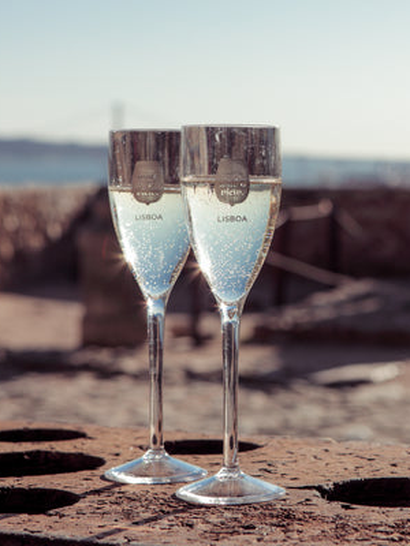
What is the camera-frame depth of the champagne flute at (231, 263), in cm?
116.3
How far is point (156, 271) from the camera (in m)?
1.227
